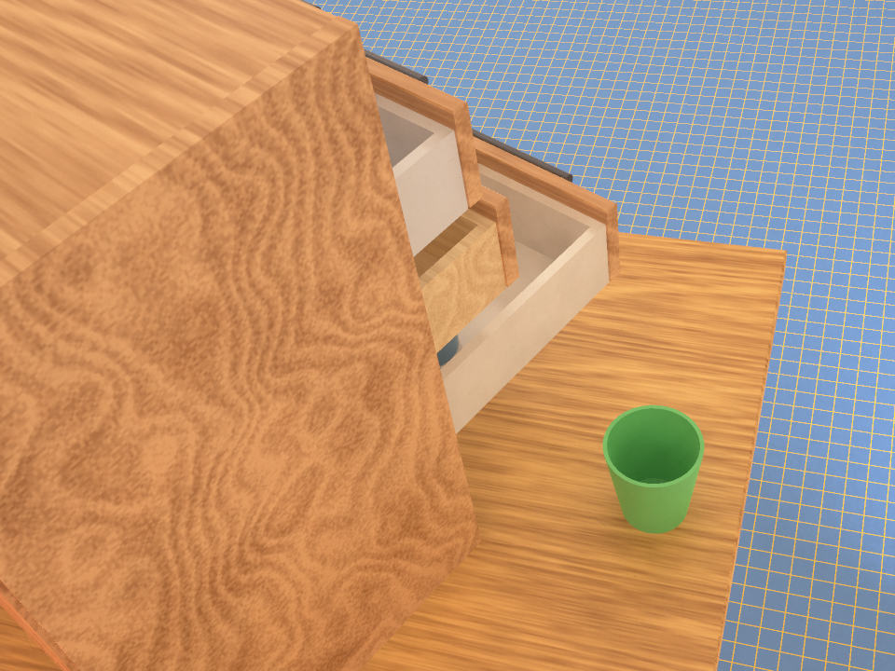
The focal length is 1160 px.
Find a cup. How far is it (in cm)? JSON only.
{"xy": [654, 459], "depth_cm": 88.4}
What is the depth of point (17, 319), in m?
0.470
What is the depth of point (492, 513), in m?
0.903
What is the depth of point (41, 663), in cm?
87.6
